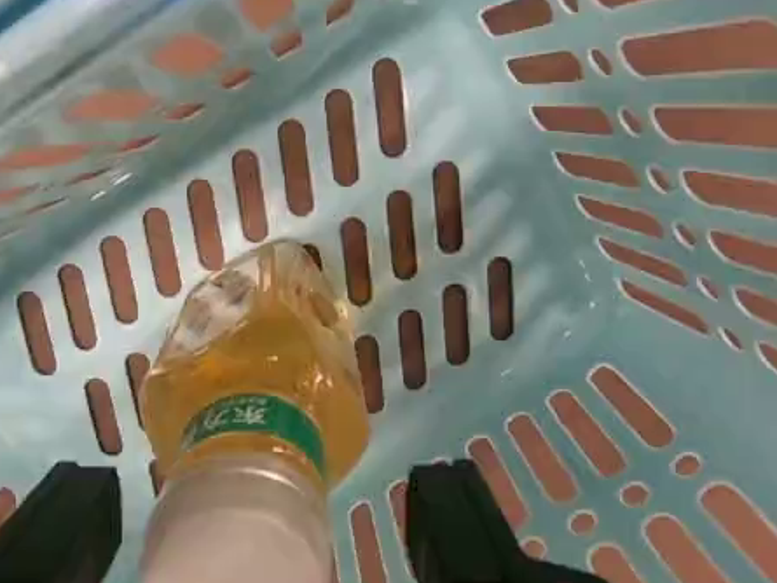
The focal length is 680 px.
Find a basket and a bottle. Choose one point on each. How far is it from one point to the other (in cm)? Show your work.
Basket: at (540, 81), depth ≈ 22.5 cm
Bottle: at (254, 395), depth ≈ 17.6 cm
Offset across the image ≈ 13.2 cm
Depth offset = 22.5 - 17.6 = 4.9 cm
Distance = √(offset across the image² + depth offset²) = √(13.2² + 4.9²) = 14.1 cm
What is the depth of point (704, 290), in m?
0.21
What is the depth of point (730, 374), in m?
0.21
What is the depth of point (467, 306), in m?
0.29
